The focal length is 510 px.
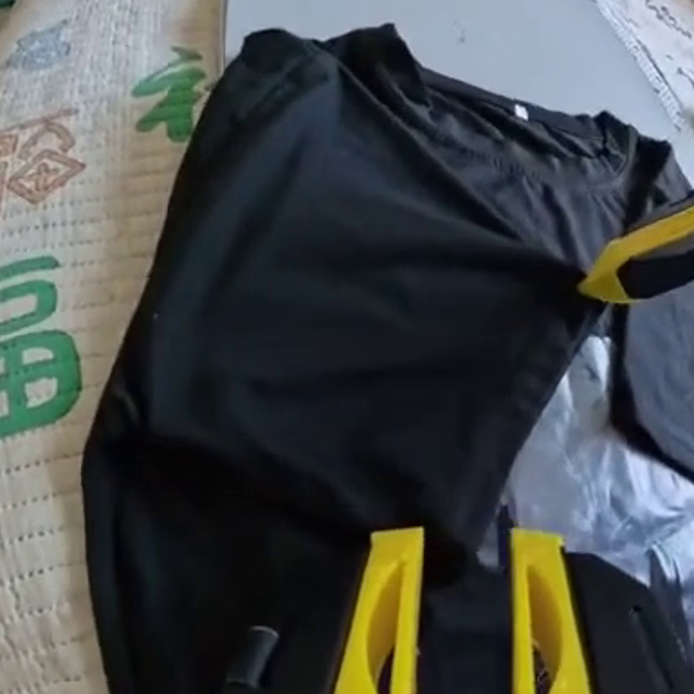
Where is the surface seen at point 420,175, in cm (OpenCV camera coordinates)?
(3.6, -9.5, 27.9)

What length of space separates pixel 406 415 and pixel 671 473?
0.167 meters

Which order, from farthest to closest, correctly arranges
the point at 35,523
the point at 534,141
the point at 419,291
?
the point at 534,141
the point at 419,291
the point at 35,523

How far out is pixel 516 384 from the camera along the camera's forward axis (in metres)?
0.234

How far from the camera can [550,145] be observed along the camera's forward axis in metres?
0.343

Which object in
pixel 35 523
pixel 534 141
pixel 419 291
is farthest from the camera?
pixel 534 141

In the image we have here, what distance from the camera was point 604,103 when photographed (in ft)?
1.410

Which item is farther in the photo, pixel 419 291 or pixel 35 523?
pixel 419 291

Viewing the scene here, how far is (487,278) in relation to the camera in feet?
0.851

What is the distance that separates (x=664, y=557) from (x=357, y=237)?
0.233 m

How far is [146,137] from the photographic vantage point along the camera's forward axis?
0.281 m

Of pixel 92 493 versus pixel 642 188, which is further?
pixel 642 188

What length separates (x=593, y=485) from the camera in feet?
0.742

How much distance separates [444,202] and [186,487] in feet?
0.637

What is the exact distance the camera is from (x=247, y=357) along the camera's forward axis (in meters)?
0.211

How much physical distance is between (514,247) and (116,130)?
234mm

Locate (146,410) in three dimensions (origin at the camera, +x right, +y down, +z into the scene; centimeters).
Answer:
(-7.5, 1.9, 18.7)

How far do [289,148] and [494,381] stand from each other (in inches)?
5.98

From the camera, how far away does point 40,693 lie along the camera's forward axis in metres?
0.145

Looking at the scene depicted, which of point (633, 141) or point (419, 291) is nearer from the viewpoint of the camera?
point (419, 291)

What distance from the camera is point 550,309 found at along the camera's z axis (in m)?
0.261

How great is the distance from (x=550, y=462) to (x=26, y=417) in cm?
23.6

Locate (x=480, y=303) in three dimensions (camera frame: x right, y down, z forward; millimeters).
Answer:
(65, -23, 251)
